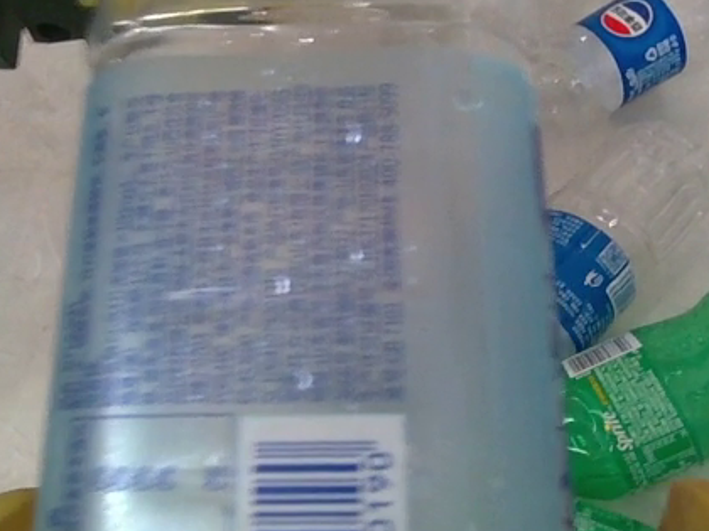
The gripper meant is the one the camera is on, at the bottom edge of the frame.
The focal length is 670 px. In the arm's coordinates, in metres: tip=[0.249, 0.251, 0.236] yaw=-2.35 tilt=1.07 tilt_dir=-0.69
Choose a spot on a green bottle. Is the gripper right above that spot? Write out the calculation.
Green bottle: at (672, 391)
Where the gripper would land: (362, 521)
Offset right in the picture ≈ 0.094 m
Offset up in the picture ≈ 0.081 m
Picture right, in the arm's axes = (cos(yaw), sin(yaw)) = (cos(-2.35), sin(-2.35)) = (-0.703, -0.711)
Picture up, in the arm's axes = (-sin(yaw), cos(yaw)) = (0.711, -0.703)
Move = offset right × picture right + offset up × picture up = 0.094 × (-0.703, -0.711) + 0.081 × (0.711, -0.703) = (-0.008, -0.124) m
Goal = tip + move = (0.249, 0.251) + (-0.008, -0.124) = (0.241, 0.127) m
Distance to move = √((-0.008)² + (-0.124)²) = 0.124 m
Lined up (within 0.02 m)? 0.124 ≥ 0.02, so no
